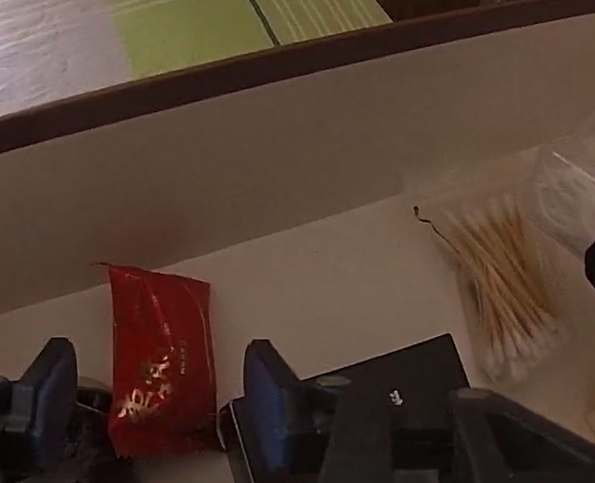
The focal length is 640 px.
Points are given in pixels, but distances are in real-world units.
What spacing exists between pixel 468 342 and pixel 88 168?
0.577ft

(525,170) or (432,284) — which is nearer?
(432,284)

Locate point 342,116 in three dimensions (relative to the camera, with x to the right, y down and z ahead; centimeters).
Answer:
(1.5, -4.0, 20.4)

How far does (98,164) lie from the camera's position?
16.9 cm

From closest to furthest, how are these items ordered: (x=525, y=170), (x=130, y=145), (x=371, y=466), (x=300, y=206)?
(x=371, y=466) → (x=130, y=145) → (x=300, y=206) → (x=525, y=170)

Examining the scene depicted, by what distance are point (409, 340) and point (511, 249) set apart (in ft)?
0.19

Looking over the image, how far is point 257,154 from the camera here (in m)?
0.20

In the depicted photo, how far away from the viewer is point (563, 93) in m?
0.27

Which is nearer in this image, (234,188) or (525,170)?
(234,188)

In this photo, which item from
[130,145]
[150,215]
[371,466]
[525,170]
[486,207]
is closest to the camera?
[371,466]

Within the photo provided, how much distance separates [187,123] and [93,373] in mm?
112

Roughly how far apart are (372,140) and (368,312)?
0.245 ft

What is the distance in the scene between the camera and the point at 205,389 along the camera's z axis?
0.21 metres

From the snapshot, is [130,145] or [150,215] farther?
[150,215]

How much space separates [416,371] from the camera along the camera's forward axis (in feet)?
0.69

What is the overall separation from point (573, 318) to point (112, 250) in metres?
0.21

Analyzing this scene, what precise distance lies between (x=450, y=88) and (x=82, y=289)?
0.16m

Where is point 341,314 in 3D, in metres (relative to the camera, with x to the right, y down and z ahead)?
(0.019, 0.030, 0.262)

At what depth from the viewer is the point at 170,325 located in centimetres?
21.3

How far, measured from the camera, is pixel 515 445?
92 millimetres

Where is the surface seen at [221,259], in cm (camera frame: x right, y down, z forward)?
(-3.1, 0.7, 26.1)

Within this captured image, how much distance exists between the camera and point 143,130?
164mm

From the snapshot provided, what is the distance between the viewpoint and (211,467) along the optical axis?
0.23 m
